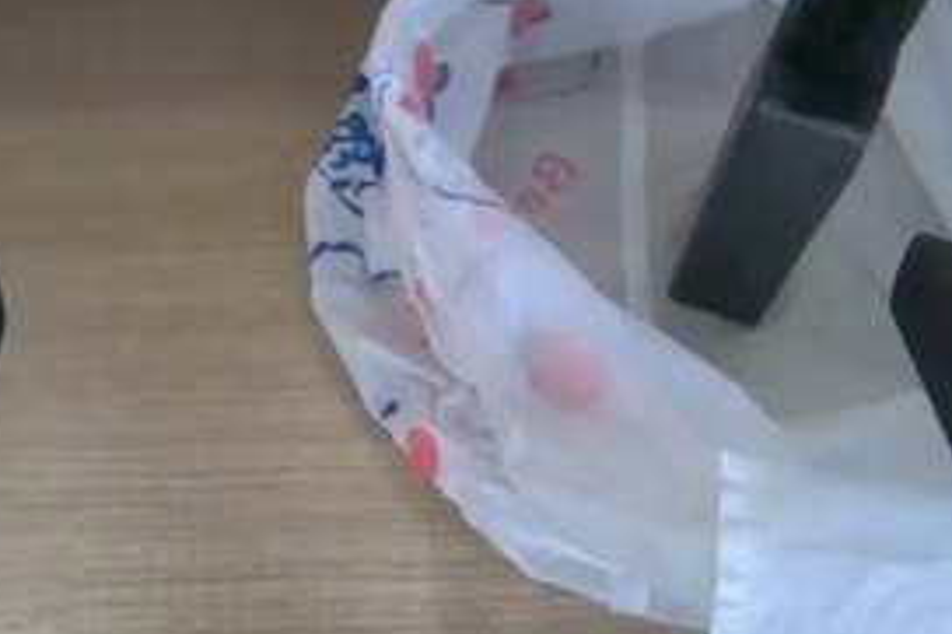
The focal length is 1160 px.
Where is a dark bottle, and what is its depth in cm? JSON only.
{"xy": [806, 117], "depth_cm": 29.9}
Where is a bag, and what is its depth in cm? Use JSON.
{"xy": [698, 464], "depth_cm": 25.5}
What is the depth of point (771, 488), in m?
0.243
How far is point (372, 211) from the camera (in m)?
0.372
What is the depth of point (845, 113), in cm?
29.8
